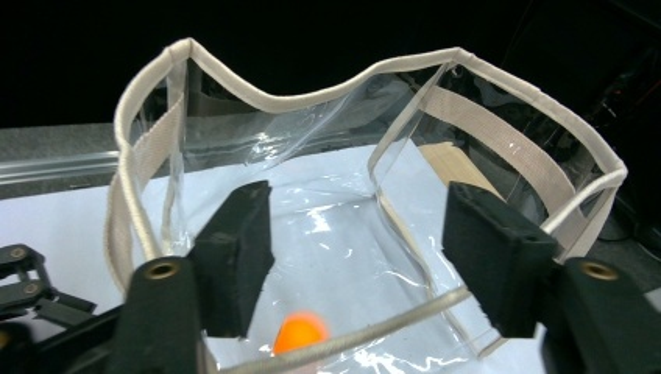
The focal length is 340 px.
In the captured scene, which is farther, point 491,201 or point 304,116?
point 304,116

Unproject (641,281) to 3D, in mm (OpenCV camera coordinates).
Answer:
(1138, 342, 1225)

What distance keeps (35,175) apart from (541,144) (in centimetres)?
145.1

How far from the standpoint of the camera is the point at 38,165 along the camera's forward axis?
114.7cm

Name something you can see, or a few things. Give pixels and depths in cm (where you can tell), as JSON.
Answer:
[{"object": "bag", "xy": [351, 164], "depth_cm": 43.9}, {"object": "ball", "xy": [301, 331]}]

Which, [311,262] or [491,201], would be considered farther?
[311,262]

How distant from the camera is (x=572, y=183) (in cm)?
23.2

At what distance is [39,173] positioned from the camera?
1.141 m

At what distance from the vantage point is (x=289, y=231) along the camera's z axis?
361 millimetres

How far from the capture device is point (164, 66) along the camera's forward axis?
17.6 centimetres

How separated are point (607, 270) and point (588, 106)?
1.819m

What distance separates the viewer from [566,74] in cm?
122.5

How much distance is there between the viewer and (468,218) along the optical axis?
0.088 metres

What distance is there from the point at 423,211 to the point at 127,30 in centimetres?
87.4

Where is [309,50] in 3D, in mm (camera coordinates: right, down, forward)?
(-62, -437, 1079)

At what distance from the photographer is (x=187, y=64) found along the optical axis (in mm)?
195

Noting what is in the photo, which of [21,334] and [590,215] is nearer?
[21,334]

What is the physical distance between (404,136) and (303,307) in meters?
0.187
